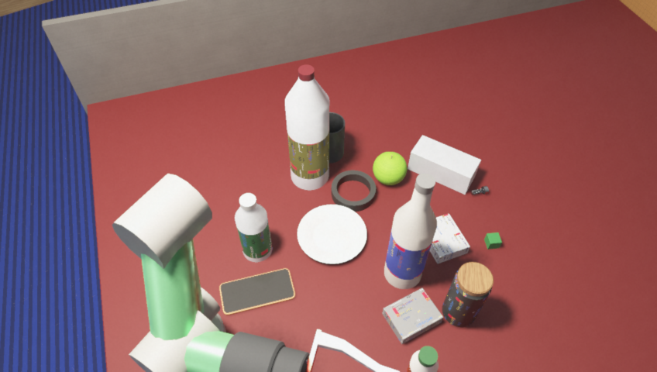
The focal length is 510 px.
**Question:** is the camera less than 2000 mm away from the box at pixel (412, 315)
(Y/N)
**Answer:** Y

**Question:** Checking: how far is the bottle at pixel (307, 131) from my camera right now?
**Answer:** approximately 1019 mm

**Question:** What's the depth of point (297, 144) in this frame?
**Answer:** approximately 1057 mm

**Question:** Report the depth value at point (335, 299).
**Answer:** approximately 1008 mm

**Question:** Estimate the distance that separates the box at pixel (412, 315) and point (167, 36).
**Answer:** approximately 877 mm

